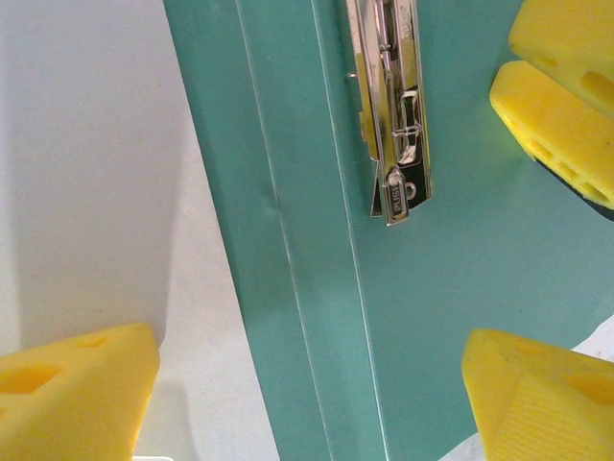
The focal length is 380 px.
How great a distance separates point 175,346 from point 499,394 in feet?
0.25

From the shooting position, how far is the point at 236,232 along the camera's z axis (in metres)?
0.10

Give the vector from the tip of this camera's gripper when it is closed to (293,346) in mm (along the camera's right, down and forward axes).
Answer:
(-5, 5, 16)

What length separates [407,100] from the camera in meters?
0.11

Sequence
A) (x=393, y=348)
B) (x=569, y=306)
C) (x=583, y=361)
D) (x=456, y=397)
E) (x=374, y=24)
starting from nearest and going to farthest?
1. (x=583, y=361)
2. (x=374, y=24)
3. (x=393, y=348)
4. (x=456, y=397)
5. (x=569, y=306)

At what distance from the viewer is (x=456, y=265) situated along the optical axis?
0.14 metres

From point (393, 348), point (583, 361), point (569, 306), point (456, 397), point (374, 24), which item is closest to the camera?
point (583, 361)

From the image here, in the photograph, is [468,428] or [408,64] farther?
[468,428]

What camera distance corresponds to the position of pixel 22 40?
0.235 ft

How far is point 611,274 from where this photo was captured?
20.8 cm

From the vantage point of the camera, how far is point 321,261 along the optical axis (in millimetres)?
112

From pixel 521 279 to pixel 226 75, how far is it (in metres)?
0.15

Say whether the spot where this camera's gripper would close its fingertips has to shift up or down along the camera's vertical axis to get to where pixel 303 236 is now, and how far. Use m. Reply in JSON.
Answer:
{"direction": "up", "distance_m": 0.027}

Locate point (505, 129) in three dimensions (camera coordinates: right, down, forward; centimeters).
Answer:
(7.7, -3.8, 14.4)

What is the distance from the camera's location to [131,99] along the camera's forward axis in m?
0.08

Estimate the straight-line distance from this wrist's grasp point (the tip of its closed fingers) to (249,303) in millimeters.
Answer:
20

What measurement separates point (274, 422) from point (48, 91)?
102 millimetres

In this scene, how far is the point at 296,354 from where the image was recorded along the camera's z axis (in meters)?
0.11

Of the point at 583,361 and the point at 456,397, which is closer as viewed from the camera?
the point at 583,361

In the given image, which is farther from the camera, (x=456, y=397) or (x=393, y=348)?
(x=456, y=397)

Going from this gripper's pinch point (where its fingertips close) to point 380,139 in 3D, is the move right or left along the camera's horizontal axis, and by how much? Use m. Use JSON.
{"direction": "right", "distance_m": 0.020}

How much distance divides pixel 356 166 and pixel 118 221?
0.07 m

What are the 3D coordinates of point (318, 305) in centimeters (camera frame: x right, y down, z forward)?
(0.4, 2.3, 11.3)

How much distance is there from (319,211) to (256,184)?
2.1 cm

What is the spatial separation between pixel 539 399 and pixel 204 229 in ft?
0.26

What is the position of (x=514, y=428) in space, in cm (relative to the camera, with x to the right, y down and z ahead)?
(4.1, 3.9, 7.2)

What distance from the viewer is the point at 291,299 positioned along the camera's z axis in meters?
0.11
